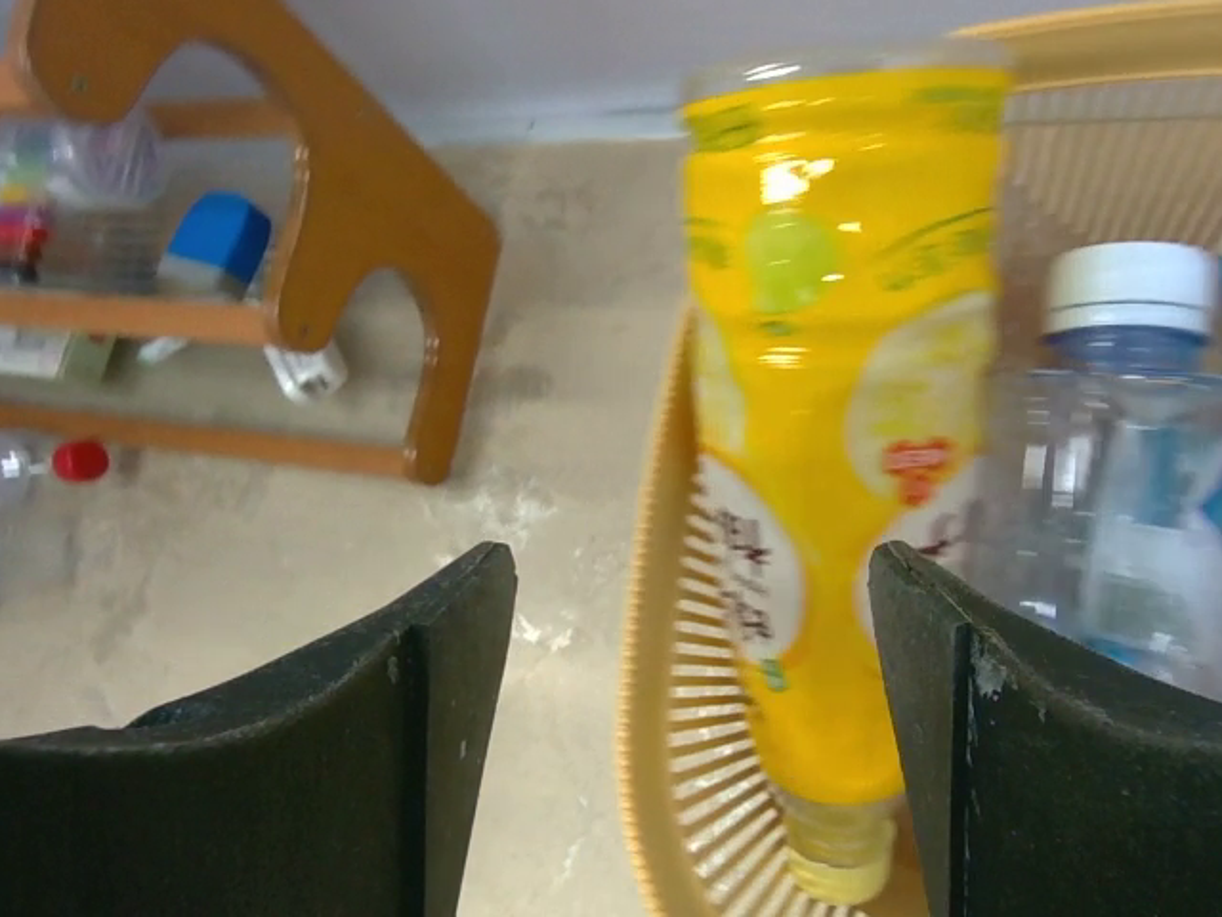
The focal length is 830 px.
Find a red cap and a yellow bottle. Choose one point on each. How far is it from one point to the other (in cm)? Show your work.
Red cap: pixel (79, 463), depth ~ 59.2 cm
Yellow bottle: pixel (842, 157), depth ~ 15.2 cm
Gap in the image plane ~ 48.0 cm
Depth gap = 59.2 - 15.2 = 44.0 cm
Total distance = sqrt(gap in the image plane**2 + depth gap**2) = sqrt(48.0**2 + 44.0**2) = 65.1 cm
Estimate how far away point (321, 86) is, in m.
0.409
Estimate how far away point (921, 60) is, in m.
0.148
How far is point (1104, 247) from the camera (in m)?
0.169
